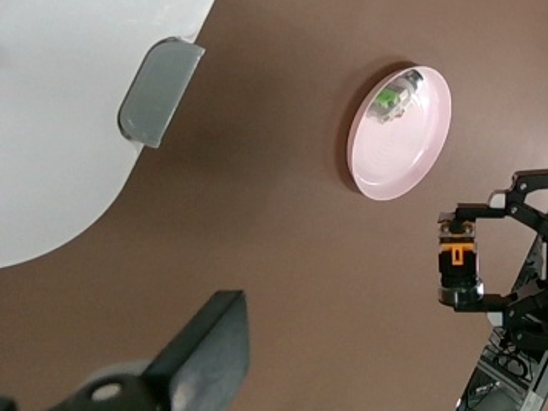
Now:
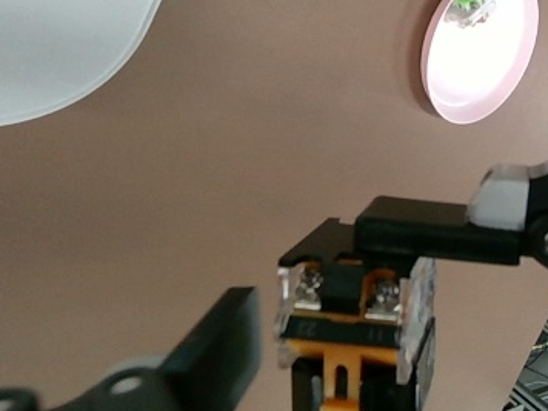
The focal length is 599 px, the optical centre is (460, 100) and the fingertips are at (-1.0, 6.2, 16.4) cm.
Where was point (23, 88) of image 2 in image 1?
[31, 237]
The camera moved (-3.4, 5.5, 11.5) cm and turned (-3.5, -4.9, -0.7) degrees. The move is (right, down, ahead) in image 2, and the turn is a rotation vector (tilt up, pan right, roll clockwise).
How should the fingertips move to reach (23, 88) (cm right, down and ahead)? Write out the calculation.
In image 1: (31, 237)
Lens distortion: small
Without the rotation = (31, 237) rotated by (3.5, 4.9, 0.7) degrees = (107, 188)
Disparity in y = 188 - 88 = 100 px
Pixels from centre = 188 - 100 = 88 px
Depth = (focal length · move down - pixels from centre · move ahead) / disparity = (599 · 5.5 - 88 · 11.5) / 100 = (3294.5 - 1012) / 100 = 2282.5 / 100 = 22.8 cm
Right of the camera ≈ -16.8 cm
Down from the camera ≈ -0.5 cm
Offset = (right, down, depth) - fingertips = (-16.8, -0.5, 22.8) - (-1.0, 6.2, 16.4) = (-15.8, -6.7, 6.4) cm
Between the fingers? no
